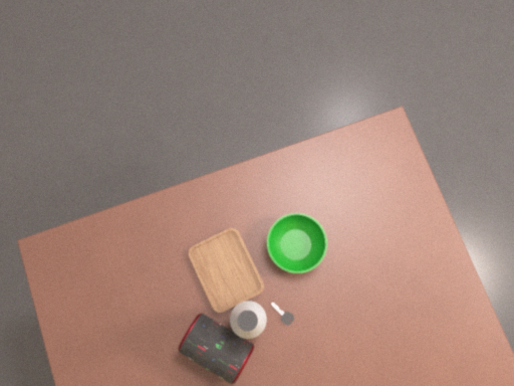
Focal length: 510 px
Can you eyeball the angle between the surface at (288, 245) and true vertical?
90 degrees
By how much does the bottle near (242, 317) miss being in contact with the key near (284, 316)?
1.7cm
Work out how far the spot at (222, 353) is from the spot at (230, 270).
15.3cm
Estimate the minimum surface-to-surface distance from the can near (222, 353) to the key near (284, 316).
6.7cm
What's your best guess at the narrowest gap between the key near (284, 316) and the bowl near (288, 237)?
6.5cm
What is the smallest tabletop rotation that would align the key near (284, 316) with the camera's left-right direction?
43 degrees
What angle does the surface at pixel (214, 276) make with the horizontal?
0 degrees
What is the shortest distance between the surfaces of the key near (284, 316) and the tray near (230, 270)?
2.6cm
